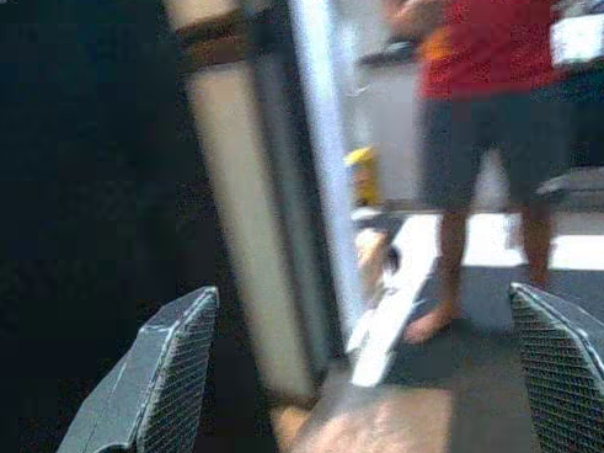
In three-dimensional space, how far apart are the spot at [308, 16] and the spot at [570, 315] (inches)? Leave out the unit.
47.4
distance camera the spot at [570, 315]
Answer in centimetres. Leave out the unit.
9.2
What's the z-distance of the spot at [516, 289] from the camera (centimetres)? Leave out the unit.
11.0
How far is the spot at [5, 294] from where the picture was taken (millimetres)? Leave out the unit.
286
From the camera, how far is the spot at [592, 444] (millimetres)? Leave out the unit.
77
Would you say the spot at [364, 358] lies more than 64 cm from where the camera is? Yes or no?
yes
